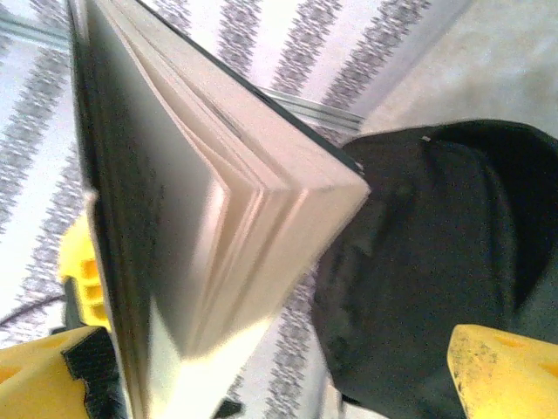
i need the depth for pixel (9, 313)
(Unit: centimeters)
I'd say 66.2 centimeters.
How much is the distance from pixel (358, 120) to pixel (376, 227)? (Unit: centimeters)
Around 58.4 centimeters.
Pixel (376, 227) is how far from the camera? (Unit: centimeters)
Roughly 38.4 centimeters.
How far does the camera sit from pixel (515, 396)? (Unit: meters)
Close to 0.069 meters.
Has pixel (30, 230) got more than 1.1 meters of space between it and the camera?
no
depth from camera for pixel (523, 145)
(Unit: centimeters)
25.4 centimeters from the camera.
